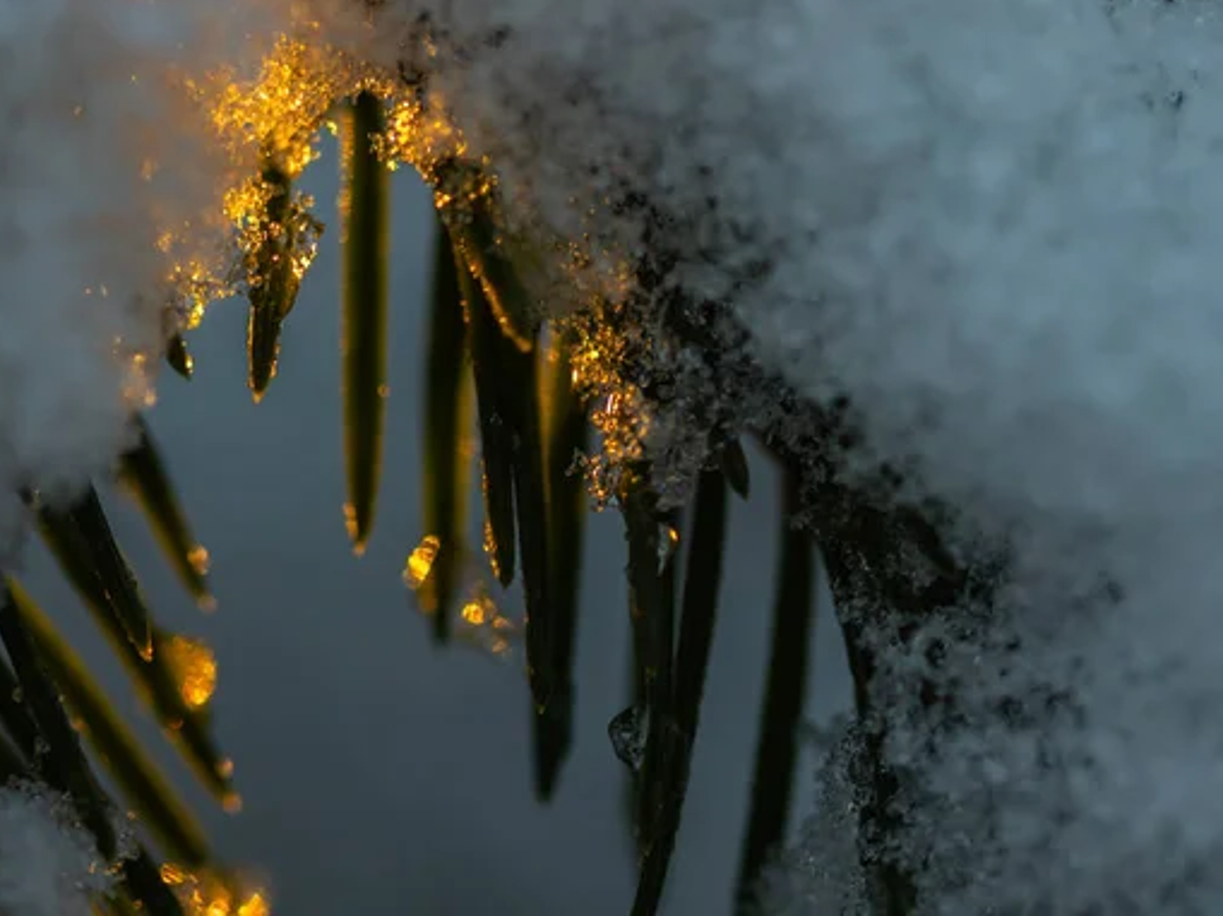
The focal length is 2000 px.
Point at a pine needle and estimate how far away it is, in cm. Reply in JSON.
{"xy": [361, 313], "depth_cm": 7.9}
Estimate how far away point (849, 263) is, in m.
0.060
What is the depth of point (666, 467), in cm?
6.5
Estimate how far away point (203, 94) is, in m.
0.065
